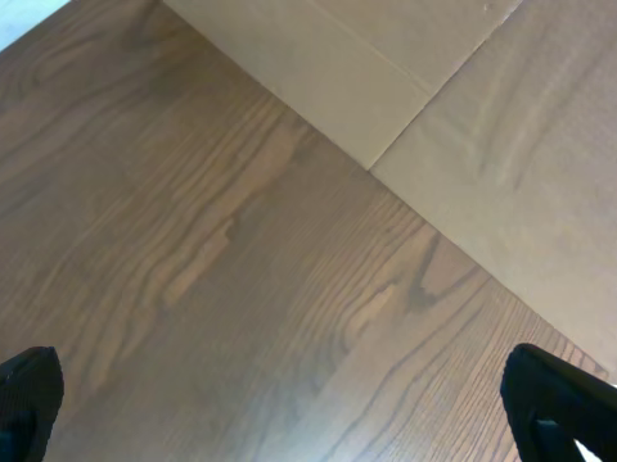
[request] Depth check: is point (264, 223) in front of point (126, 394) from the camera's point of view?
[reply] No
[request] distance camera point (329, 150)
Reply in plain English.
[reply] Around 0.521 m.
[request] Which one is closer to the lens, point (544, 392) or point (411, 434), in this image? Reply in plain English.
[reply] Going with point (544, 392).
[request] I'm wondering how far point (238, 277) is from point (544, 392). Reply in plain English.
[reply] Close to 0.400 m.
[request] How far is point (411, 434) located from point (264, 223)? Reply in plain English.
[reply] Roughly 0.283 m in a straight line.
